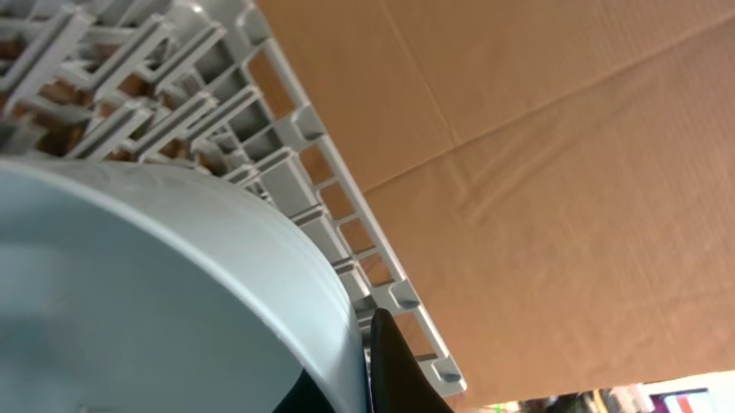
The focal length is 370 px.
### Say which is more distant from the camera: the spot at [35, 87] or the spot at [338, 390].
the spot at [35, 87]

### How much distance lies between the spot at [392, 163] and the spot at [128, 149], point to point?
about 337 mm

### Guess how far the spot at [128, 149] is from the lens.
about 263 mm

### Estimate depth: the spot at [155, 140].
about 268 mm

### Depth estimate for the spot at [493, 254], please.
about 524 mm

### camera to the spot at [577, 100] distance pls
about 423 mm

